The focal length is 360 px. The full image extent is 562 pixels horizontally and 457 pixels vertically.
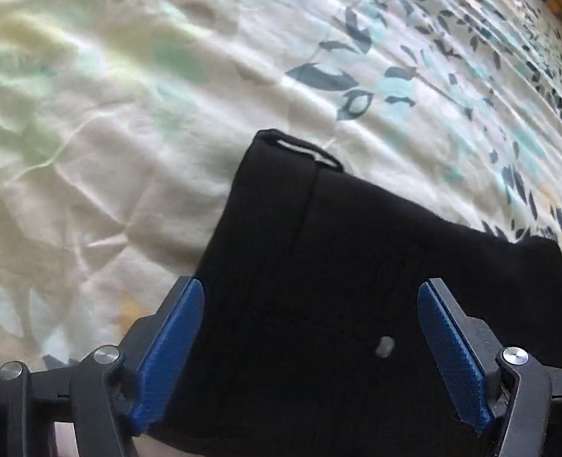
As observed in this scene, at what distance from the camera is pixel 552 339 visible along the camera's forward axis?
24.3 cm

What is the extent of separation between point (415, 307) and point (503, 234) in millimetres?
164

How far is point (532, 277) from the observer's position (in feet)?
0.785

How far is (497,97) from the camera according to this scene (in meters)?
0.339

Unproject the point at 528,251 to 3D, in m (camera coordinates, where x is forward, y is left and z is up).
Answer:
(0.242, -0.199, -0.024)

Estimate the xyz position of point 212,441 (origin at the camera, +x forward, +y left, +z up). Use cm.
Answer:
(14.0, 3.2, -9.6)

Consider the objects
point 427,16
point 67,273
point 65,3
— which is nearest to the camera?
point 67,273

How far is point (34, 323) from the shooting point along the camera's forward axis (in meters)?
0.143

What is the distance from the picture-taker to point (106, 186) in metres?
0.175

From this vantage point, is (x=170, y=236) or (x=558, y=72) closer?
(x=170, y=236)

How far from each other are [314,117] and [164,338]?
19.0cm

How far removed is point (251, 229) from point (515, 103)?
0.391 metres

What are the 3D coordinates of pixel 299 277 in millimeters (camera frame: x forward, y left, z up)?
(156, -8, -22)

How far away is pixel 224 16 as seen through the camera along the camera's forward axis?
236 mm

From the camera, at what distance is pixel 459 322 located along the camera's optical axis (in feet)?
0.276

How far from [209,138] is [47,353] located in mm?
149

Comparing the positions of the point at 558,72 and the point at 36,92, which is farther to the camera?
the point at 558,72

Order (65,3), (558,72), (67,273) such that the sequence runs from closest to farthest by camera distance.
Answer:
(67,273) → (65,3) → (558,72)

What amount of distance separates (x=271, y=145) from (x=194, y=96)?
0.248 feet

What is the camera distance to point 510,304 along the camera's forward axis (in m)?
0.218

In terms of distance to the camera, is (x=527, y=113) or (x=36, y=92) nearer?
(x=36, y=92)

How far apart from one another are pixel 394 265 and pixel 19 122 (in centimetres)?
22.4

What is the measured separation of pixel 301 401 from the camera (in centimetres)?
15.3
